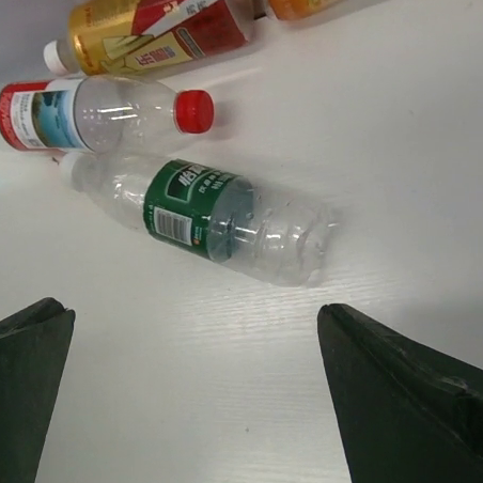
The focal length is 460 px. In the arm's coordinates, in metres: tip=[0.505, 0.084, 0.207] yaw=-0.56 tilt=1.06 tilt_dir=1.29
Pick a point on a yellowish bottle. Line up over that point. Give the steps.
Yellowish bottle: at (152, 28)
Going straight down, the gripper lands at: (317, 310)
Offset right in the image ≈ -0.106 m
Offset up in the image ≈ 0.209 m
Image right, in the arm's axes = (cos(yaw), sin(yaw)) = (cos(-0.56), sin(-0.56)) = (0.847, -0.531)
Image up, in the arm's axes = (-sin(yaw), cos(yaw)) = (0.531, 0.847)
Move = offset right × image right + offset up × image up = -0.106 × (0.847, -0.531) + 0.209 × (0.531, 0.847) = (0.021, 0.233) m
New position = tip + move = (0.505, 0.084) + (0.021, 0.233) = (0.526, 0.317) m
Distance to move = √(0.021² + 0.233²) = 0.234 m
Lined up already (within 0.02 m)? 0.234 ≥ 0.02, so no
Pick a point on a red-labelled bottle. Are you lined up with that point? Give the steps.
Red-labelled bottle: at (82, 112)
Going straight down, the gripper lands at: (317, 310)
Offset right in the image ≈ -0.168 m
Offset up in the image ≈ 0.153 m
Image right, in the arm's axes = (cos(yaw), sin(yaw)) = (cos(-0.56), sin(-0.56)) = (0.847, -0.531)
Image up, in the arm's axes = (-sin(yaw), cos(yaw)) = (0.531, 0.847)
Move = offset right × image right + offset up × image up = -0.168 × (0.847, -0.531) + 0.153 × (0.531, 0.847) = (-0.061, 0.219) m
New position = tip + move = (0.505, 0.084) + (-0.061, 0.219) = (0.444, 0.303) m
Distance to move = √((-0.061)² + 0.219²) = 0.227 m
Lined up (within 0.02 m)? 0.227 ≥ 0.02, so no
